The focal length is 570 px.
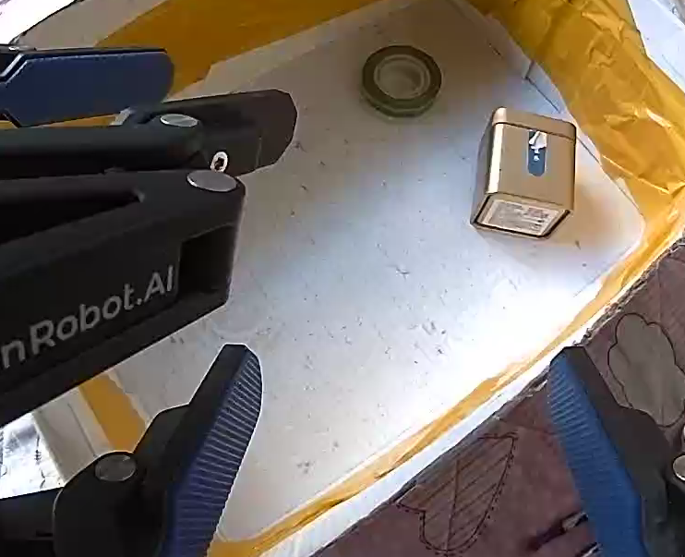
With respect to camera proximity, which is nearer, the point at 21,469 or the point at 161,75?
the point at 161,75

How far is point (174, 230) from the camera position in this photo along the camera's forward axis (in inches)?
2.53

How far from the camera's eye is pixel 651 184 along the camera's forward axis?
28.2cm

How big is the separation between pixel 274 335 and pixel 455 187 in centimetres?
12.8

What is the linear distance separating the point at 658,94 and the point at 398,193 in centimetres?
14.9

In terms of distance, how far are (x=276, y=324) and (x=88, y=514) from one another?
0.703 ft

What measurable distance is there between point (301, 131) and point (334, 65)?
5.1 centimetres

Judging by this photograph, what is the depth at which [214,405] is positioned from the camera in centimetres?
10.2

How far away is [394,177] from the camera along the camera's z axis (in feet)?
1.02

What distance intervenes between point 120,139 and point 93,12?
181 millimetres

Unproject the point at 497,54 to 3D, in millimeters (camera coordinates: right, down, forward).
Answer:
(96, -140, 328)

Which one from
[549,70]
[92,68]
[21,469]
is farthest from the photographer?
[549,70]

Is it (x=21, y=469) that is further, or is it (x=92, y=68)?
(x=21, y=469)

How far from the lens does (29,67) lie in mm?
114

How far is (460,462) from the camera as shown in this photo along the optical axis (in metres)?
0.27

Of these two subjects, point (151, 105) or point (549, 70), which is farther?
point (549, 70)

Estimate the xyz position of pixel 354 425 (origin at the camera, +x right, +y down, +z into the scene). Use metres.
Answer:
(0.005, 0.072, 0.273)

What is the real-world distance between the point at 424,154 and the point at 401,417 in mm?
146

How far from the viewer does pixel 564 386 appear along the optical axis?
0.356ft

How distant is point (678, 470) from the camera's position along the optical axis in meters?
0.07

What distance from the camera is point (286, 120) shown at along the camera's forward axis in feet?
0.44

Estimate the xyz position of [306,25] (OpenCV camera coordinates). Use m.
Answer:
(-0.024, -0.149, 0.313)

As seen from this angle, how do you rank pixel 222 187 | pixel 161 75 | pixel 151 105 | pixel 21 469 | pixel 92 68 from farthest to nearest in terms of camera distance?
pixel 21 469 → pixel 161 75 → pixel 92 68 → pixel 151 105 → pixel 222 187
